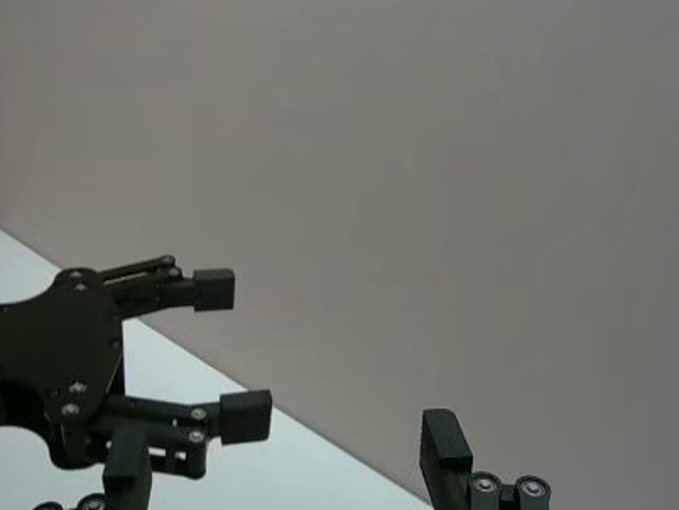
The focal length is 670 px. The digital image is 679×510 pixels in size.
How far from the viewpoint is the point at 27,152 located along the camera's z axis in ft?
2.468

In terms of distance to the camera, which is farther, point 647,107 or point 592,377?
point 592,377

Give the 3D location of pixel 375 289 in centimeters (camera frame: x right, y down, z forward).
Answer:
(2.4, 2.4, 46.6)

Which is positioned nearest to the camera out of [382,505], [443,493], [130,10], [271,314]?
[443,493]

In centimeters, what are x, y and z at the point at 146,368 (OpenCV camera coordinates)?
(-16.9, 10.0, 56.9)

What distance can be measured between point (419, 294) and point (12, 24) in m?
0.591

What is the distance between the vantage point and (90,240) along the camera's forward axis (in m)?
0.692

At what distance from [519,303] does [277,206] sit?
0.654 ft

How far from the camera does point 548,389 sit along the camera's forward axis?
1.306 feet

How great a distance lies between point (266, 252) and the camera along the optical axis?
529 millimetres

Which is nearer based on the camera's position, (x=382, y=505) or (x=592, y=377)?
(x=592, y=377)

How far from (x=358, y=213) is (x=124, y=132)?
0.285 meters

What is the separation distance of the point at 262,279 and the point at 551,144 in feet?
0.833

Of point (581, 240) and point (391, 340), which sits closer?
point (581, 240)

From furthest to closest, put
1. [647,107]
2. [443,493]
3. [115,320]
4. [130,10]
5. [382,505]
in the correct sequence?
[130,10]
[382,505]
[647,107]
[115,320]
[443,493]

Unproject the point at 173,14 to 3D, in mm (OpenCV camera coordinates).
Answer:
(-142, -206, 551)

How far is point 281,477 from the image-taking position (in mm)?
468

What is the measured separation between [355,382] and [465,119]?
8.09 inches

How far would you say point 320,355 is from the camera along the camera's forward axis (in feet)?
1.675

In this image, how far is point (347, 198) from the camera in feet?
1.540

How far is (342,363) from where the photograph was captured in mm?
498

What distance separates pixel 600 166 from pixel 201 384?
361 mm

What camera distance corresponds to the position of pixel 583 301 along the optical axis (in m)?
0.377
